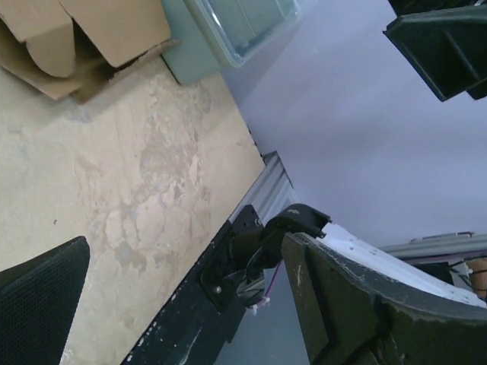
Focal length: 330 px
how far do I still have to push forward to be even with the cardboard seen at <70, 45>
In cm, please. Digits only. 23.3
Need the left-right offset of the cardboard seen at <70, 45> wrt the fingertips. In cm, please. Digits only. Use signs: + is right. -12.7
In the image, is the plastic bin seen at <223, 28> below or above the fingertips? above
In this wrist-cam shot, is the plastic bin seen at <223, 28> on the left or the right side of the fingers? right
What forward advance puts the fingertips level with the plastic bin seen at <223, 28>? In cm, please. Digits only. 37.8
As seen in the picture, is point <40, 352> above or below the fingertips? below
